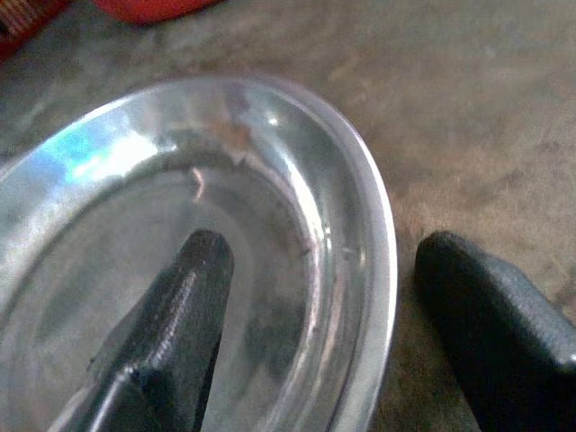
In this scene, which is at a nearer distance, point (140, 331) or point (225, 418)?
point (140, 331)

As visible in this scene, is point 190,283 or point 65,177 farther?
point 65,177

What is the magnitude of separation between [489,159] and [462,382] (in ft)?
0.24

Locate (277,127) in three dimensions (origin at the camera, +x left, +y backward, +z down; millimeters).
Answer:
(4, -136, -32)

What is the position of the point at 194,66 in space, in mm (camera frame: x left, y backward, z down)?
(59, -230, -92)

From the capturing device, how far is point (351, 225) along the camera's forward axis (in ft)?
0.34

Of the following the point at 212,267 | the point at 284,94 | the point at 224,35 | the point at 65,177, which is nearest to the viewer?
the point at 212,267

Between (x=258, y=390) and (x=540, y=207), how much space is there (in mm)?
95

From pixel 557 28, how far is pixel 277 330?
15.5cm

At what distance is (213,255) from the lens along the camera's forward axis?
8.7 cm

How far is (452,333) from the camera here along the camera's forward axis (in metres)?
0.09

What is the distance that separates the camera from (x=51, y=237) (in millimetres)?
164

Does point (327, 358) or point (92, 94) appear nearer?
point (327, 358)

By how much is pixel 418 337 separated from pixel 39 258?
0.523ft

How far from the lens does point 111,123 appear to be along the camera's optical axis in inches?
6.61

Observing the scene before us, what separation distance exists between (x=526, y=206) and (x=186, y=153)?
132 mm

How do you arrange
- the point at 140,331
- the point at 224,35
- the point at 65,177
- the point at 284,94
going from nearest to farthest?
the point at 140,331 < the point at 284,94 < the point at 65,177 < the point at 224,35

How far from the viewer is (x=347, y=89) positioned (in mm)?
164

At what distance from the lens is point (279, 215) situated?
132mm

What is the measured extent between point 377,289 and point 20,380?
131 millimetres

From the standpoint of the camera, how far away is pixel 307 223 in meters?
0.12

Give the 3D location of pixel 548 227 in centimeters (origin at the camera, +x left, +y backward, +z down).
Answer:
(-7.2, -10.1, 0.4)

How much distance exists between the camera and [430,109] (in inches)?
5.54
